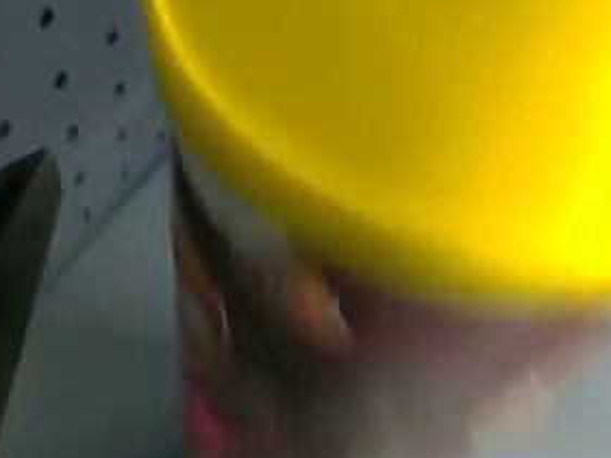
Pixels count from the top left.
Find the depth of the point at 138,161. Measure in centimeters. Just the number.
30.3
Determine whether the point at 20,456 is positioned at a distance of less than 42 centimetres from the camera. True or false?
True
Measure the straight-line distance from the point at 85,205 to the point at 105,398. Measure in centimeters. Just the number.
7.7
I want to know how far the point at 129,304 is from the point at 88,285. Measure in centimeters. Just the number.
1.9
At what distance from the camera does the point at 153,192 appear? Measure in centimeters. Just the number.
30.7
Kindly provide the distance between the point at 138,161 and the point at 153,192. Measure in centimeters. Just the number.
1.5
For this image, determine the depth of the point at 88,285. Measure in centimeters. Just the number.
27.6
i need the depth for the point at 129,304
Measure in centimeters. Just the number.
27.3
